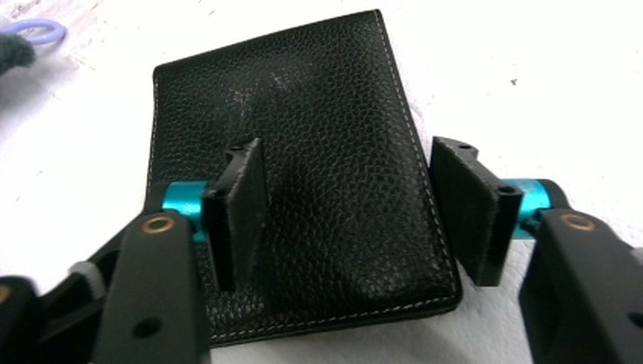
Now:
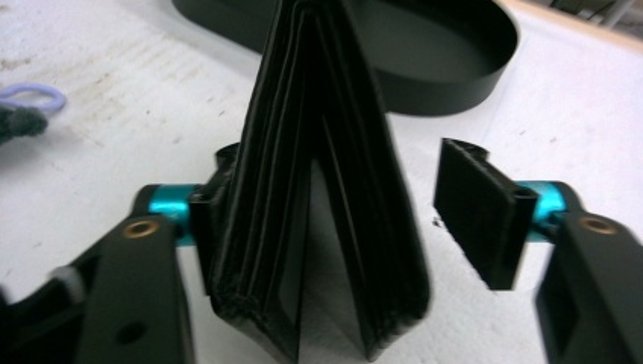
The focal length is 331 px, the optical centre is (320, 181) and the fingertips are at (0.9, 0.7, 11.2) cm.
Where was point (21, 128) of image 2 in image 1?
[4, 56]
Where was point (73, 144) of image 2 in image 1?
[72, 73]
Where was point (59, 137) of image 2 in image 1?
[60, 68]
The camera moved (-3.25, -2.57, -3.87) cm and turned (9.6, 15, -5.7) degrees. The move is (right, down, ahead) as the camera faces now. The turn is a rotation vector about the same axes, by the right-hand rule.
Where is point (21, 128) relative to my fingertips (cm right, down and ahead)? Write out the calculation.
Match in image 1: (4, 56)
Lens distortion: small
Without the rotation = (4, 56) rotated by (-9.6, -15, 5.7) degrees = (-169, 40)
Shift in x = -169 - 21 = -190 px
Pixels from centre = -169 - 320 = -489 px
Depth = (focal length · move right - pixels from centre · move ahead) / shift = (331 · (-3.25) - (-489) · (-3.87)) / (-190) = (-1075.75 - 1892.43) / (-190) = -2968.18 / (-190) = 15.6 cm
Right of the camera = (x - centre x) · depth / focal length = (21 - 320) · 15.6 / 331 = -14.1 cm
Down from the camera = (y - centre y) · depth / focal length = (128 - 181) · 15.6 / 331 = -2.5 cm
From the fingertips = (right, down, depth) - fingertips = (-14.1, -2.5, 15.6) - (0.9, 0.7, 11.2) = (-15.0, -3.2, 4.4) cm
If I closed now, would that point be between the fingertips? no
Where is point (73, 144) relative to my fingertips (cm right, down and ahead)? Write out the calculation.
Match in image 1: (72, 73)
Lens distortion: small
Without the rotation = (72, 73) rotated by (-9.6, -15, 5.7) degrees = (-66, 77)
Shift in x = -66 - 73 = -139 px
Pixels from centre = -66 - 320 = -386 px
Depth = (focal length · move right - pixels from centre · move ahead) / shift = (331 · (-3.25) - (-386) · (-3.87)) / (-139) = (-1075.75 - 1493.82) / (-139) = -2569.57 / (-139) = 18.5 cm
Right of the camera ≈ -14.0 cm
Down from the camera ≈ -2.1 cm
From the fingertips = (right, down, depth) - fingertips = (-14.0, -2.1, 18.5) - (0.9, 0.7, 11.2) = (-14.9, -2.8, 7.3) cm
If I closed now, would that point be between the fingertips? no
